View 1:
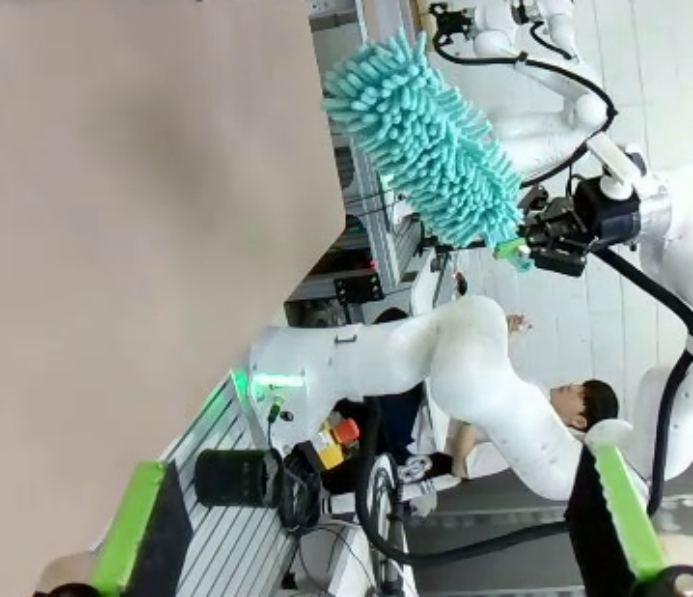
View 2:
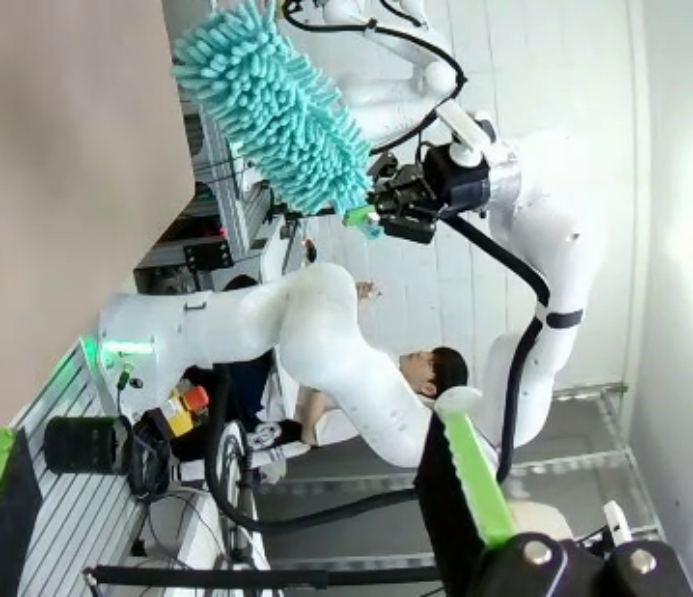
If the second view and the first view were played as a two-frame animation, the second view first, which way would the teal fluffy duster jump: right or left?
Right
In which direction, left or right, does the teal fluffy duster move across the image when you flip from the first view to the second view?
Left
